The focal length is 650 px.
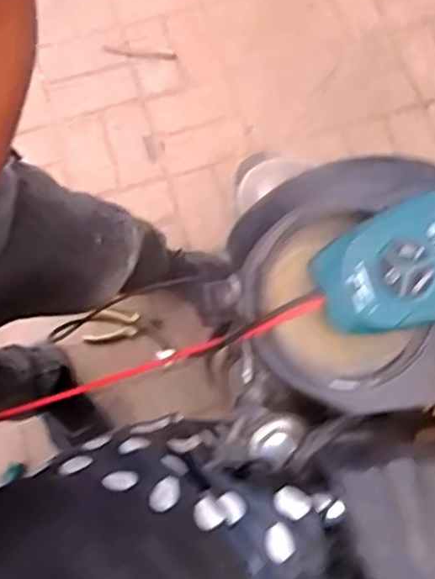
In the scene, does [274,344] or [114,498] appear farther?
[114,498]

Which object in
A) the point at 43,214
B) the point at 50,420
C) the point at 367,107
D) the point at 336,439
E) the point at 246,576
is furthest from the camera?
the point at 367,107

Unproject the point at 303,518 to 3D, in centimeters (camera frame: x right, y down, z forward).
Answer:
(4.5, 11.8, 33.6)

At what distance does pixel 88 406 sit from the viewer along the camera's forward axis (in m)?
1.233

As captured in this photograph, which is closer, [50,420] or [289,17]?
[50,420]

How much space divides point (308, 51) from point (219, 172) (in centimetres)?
37.5

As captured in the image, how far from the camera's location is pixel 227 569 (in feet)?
1.020

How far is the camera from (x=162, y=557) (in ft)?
1.007

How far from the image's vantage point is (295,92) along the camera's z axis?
1.413m

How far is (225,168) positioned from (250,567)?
44.03 inches

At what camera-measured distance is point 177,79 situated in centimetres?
142.0

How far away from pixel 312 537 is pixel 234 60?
127.3cm

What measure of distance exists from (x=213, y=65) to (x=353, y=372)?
1238 mm

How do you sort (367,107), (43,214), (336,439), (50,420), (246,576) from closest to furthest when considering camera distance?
1. (246,576)
2. (336,439)
3. (43,214)
4. (50,420)
5. (367,107)

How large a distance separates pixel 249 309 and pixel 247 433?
94mm

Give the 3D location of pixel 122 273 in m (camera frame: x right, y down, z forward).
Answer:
(-0.123, -0.022, 0.870)

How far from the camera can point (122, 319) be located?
1269 mm

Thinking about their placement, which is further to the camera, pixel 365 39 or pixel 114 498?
pixel 365 39

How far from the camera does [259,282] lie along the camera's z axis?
32.9 centimetres

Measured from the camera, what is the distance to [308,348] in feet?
1.057

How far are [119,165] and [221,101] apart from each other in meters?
0.260

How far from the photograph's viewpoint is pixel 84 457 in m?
0.394

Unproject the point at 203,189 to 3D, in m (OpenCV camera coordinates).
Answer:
(-0.028, -0.210, 1.358)
